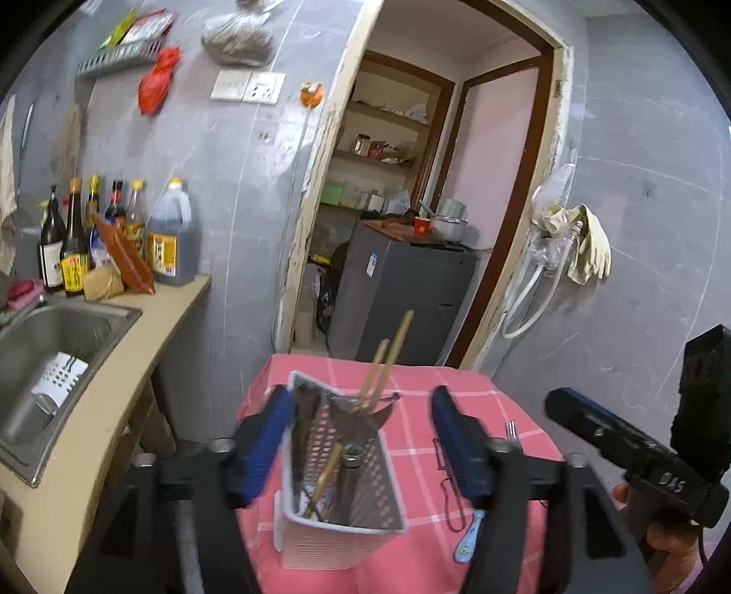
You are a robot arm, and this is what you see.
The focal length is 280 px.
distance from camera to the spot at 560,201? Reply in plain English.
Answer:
The depth is 28.4 inches.
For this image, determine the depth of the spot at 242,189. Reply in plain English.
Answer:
About 23.2 inches from the camera.
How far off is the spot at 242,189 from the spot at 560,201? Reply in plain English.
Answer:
Roughly 38.6 inches.
